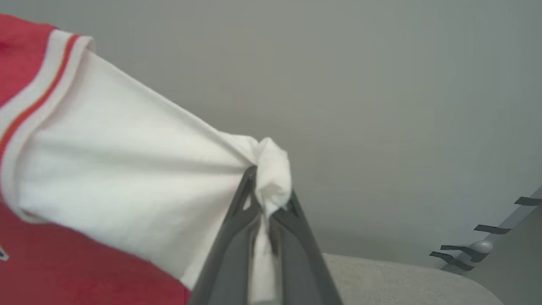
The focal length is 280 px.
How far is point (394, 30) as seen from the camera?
352 millimetres

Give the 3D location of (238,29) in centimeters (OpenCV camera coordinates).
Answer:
(-4.4, -16.4, 36.0)

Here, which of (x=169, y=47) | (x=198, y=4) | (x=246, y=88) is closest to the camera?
(x=198, y=4)

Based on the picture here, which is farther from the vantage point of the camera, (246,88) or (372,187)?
(372,187)

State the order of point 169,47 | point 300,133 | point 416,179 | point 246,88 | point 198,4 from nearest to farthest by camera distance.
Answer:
point 198,4
point 169,47
point 246,88
point 300,133
point 416,179

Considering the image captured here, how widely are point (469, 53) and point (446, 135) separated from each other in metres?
0.145

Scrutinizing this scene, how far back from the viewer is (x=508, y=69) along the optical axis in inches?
14.83

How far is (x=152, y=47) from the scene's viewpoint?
15.01 inches

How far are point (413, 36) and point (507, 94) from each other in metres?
0.179

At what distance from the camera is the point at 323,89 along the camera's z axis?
1.371 feet

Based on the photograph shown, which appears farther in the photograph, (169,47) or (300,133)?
(300,133)

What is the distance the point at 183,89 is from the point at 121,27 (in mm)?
119

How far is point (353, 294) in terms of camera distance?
0.355 meters

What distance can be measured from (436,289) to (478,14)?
1.166 feet

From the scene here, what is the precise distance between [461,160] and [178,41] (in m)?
0.514

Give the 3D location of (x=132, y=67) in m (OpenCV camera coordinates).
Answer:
(-0.211, -0.129, 0.402)

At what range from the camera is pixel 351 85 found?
410 millimetres

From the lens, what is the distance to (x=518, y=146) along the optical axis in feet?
1.503

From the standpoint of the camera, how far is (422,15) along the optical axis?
0.338m

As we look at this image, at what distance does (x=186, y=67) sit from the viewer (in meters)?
0.403

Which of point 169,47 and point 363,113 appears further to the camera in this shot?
point 363,113

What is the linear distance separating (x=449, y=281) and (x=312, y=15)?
1.343ft

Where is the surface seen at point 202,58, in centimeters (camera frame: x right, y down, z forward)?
(-10.1, -13.7, 39.3)
